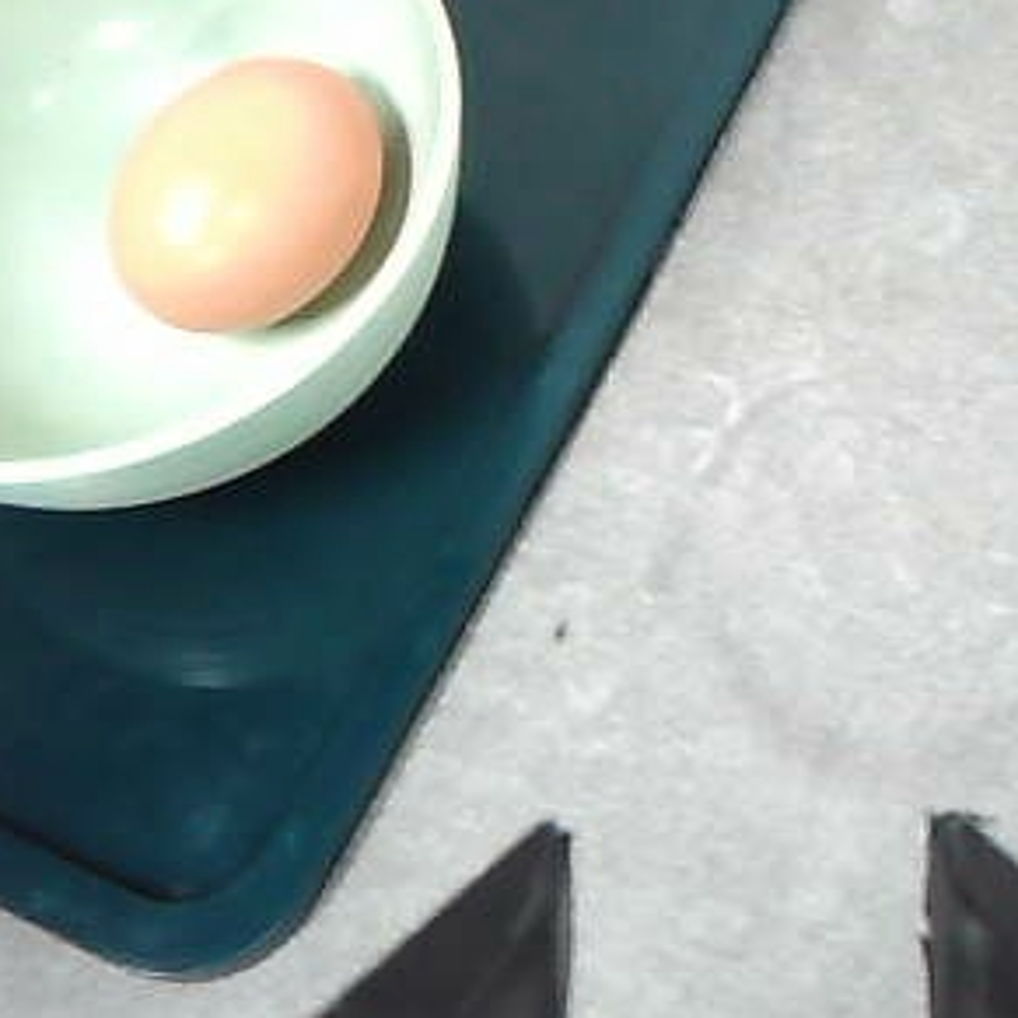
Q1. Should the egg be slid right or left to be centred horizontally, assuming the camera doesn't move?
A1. right

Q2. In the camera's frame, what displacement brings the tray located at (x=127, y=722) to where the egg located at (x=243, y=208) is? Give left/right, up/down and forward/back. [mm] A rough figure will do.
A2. 21mm right / 96mm up / 1mm forward

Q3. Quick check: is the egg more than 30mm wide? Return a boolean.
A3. true

